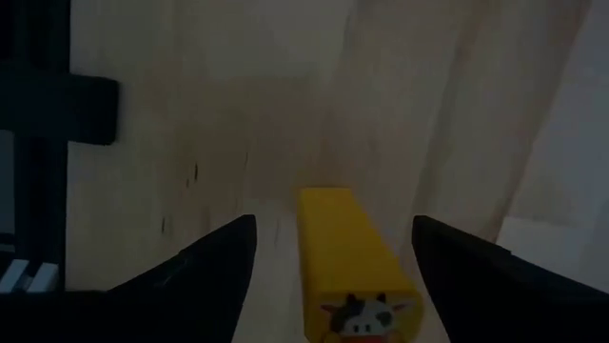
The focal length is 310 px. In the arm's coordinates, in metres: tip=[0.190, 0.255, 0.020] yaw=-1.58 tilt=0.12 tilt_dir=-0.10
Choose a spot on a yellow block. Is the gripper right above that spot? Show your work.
Yellow block: at (352, 252)
Spot straight below the gripper: (336, 225)
Gap right in the picture ~ 0.001 m
Gap up in the picture ~ 0.006 m (measured parallel to the ground, though from here the point appears below the landing spot)
Picture right, in the arm's axes = (cos(yaw), sin(yaw)) = (cos(-1.58), sin(-1.58)) = (-0.009, -1.000)
Picture up, in the arm's axes = (-sin(yaw), cos(yaw)) = (1.000, -0.009)
Move = gap right * picture right + gap up * picture up = 0.001 * (-0.009, -1.000) + 0.006 * (1.000, -0.009) = (0.006, -0.001) m
Target = tip + move = (0.190, 0.255) + (0.006, -0.001) = (0.196, 0.254) m
Length of the move = sqrt(0.006**2 + (-0.001)**2) = 0.006 m
Lined up (within 0.02 m)? 0.006 < 0.02, so yes
